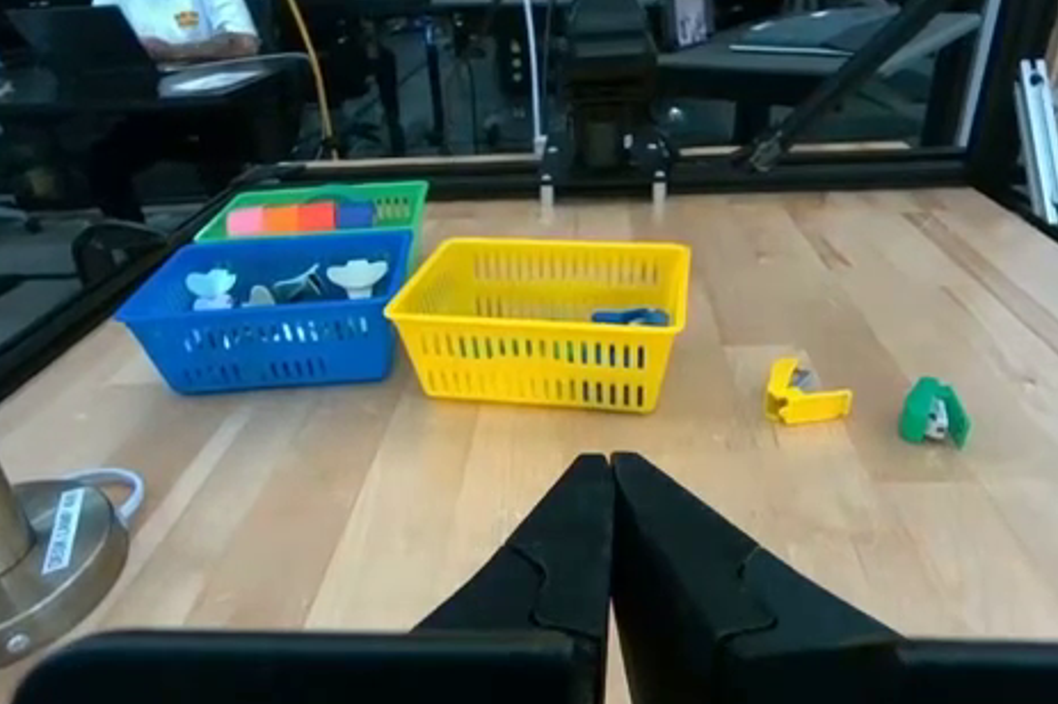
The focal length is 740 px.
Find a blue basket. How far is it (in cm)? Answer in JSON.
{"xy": [323, 341], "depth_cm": 40.8}
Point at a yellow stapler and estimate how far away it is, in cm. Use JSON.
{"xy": [794, 405], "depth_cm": 36.4}
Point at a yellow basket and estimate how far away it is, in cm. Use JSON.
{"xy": [602, 369], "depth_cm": 36.7}
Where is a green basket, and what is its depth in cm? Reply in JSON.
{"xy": [394, 202], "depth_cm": 58.4}
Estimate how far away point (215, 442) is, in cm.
38.4
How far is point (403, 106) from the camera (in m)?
2.994
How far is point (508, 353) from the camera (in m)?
0.374
